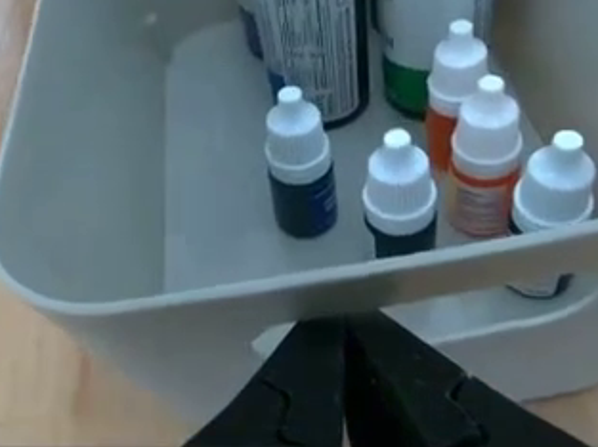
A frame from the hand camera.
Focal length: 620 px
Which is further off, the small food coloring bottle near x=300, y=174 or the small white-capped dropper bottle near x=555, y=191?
The small food coloring bottle
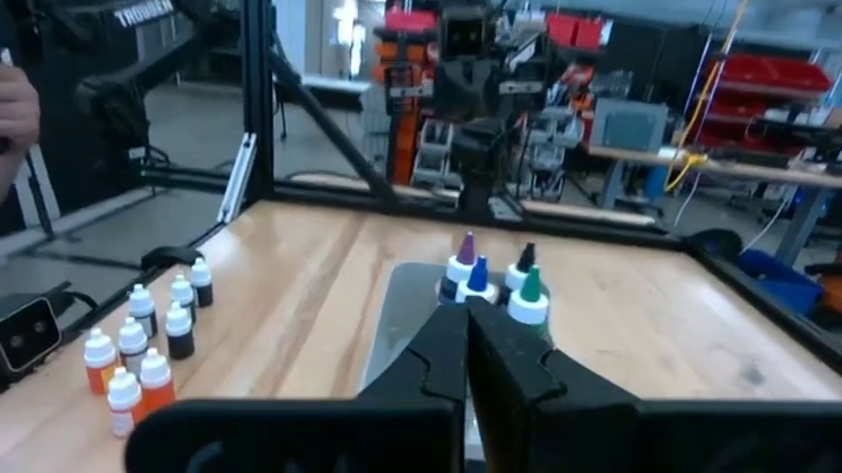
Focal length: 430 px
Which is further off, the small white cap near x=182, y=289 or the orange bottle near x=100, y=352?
The small white cap
